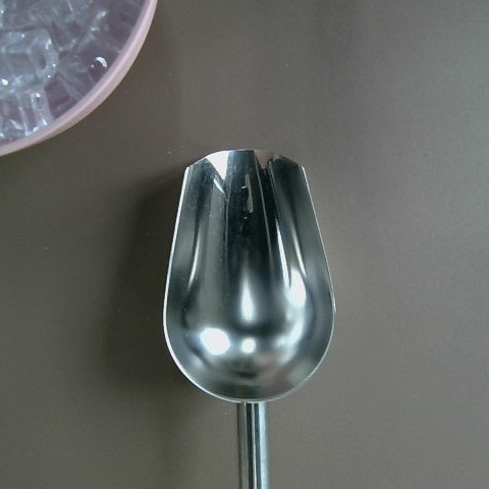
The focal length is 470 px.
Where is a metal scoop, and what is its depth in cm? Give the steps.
Position in the image: (249, 301)
Endpoints: (164, 319), (332, 319)
Apparent size = 332 - 164 = 168 px
Real size ~ 9.7 cm
Distance from the camera = focal length * real size / apparent size = 470 * 9.7 / 168 = 27.1 cm
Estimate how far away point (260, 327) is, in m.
0.287
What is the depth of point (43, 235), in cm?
30.6
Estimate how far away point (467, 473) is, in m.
0.328
